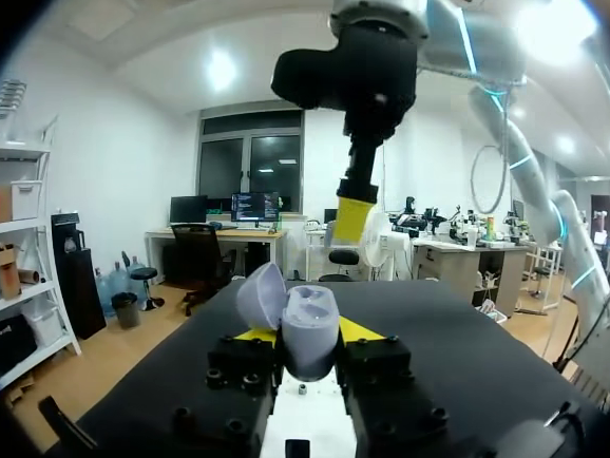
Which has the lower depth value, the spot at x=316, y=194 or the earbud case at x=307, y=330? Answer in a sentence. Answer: Looking at the spot at x=316, y=194 and the earbud case at x=307, y=330, the camera sits closer to the earbud case at x=307, y=330.
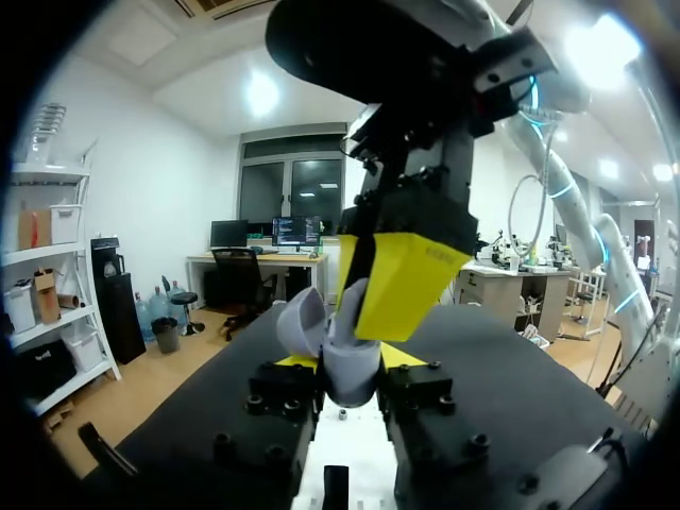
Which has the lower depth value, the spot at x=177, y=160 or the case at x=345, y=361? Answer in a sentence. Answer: Looking at the spot at x=177, y=160 and the case at x=345, y=361, the camera sits closer to the case at x=345, y=361.
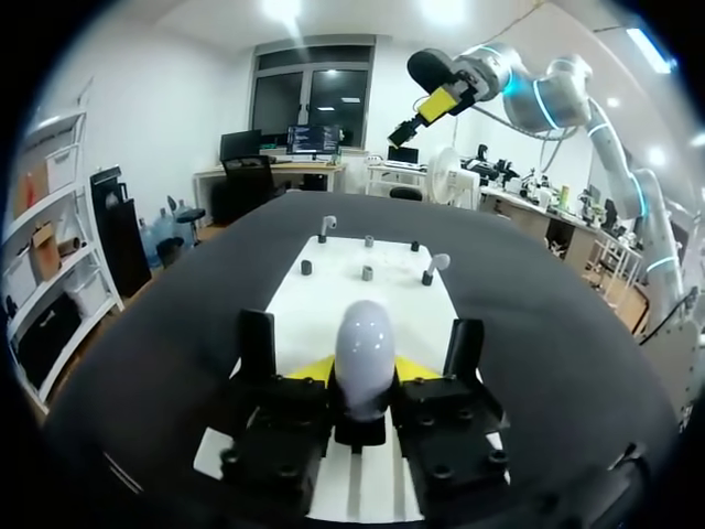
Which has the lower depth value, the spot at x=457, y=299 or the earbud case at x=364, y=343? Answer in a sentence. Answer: Looking at the spot at x=457, y=299 and the earbud case at x=364, y=343, the camera sits closer to the earbud case at x=364, y=343.
